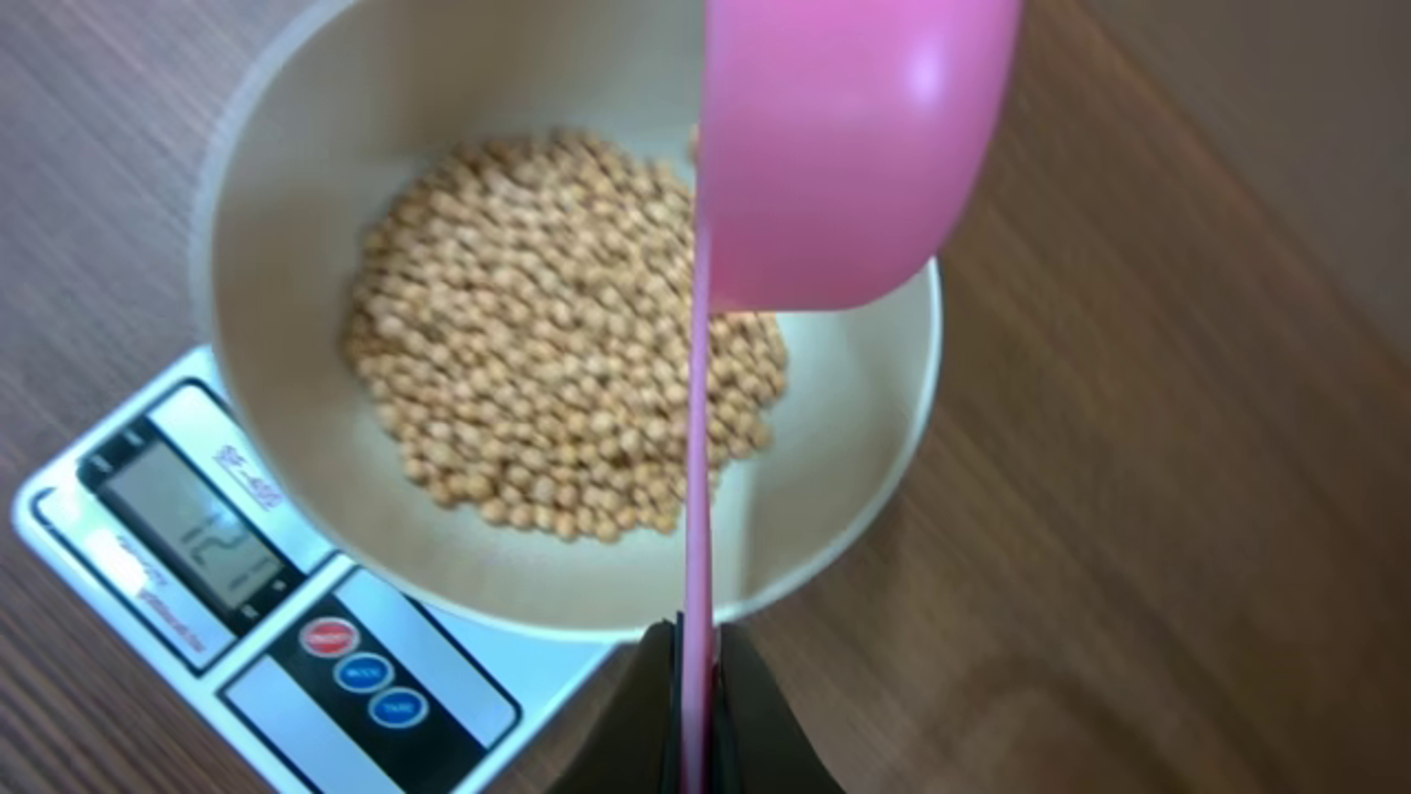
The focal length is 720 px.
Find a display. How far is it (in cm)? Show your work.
Location: (212, 543)
Endpoints: (130, 463), (256, 589)
Span in pixels = sqrt((256 - 130)^2 + (589 - 463)^2) = 178 px
Physical span: about 5.1 cm
Distance = focal length * physical span / span in pixels = 720 * 5.1 / 178 = 20.6 cm
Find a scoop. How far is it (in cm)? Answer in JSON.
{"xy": [854, 87], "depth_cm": 9.5}
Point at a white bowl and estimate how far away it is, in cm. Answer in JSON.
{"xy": [389, 78], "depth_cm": 18.0}
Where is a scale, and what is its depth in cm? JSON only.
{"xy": [369, 693], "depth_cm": 20.6}
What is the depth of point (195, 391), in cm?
20.7
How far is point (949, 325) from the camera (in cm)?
30.8
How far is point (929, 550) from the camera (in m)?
0.284
